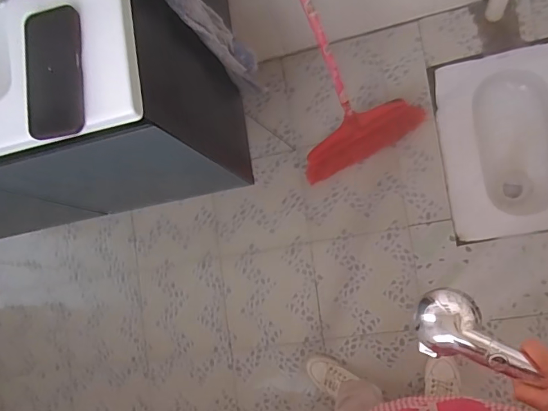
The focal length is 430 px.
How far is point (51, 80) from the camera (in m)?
0.537
